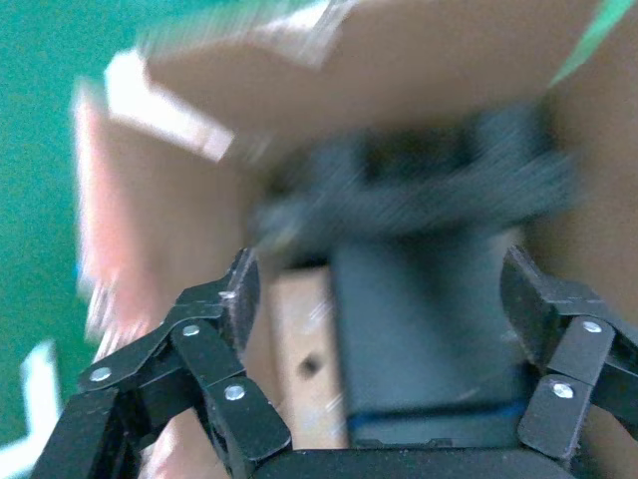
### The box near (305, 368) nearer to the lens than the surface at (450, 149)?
no

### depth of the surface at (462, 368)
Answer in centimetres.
37.1 centimetres

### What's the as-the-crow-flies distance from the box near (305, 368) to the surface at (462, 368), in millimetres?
140 millimetres

